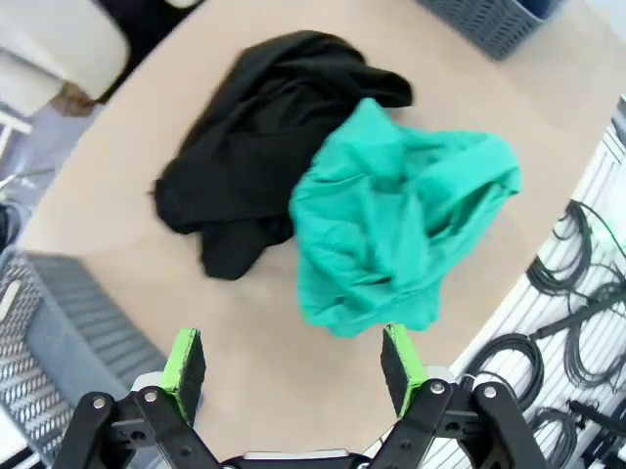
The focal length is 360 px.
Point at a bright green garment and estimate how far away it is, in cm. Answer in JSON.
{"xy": [394, 200], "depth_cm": 28.7}
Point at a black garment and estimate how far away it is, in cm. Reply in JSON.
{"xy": [294, 85], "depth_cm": 35.3}
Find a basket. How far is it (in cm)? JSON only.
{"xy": [496, 24], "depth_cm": 35.1}
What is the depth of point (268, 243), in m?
0.395
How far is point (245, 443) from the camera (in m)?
0.416
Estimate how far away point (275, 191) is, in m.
0.359
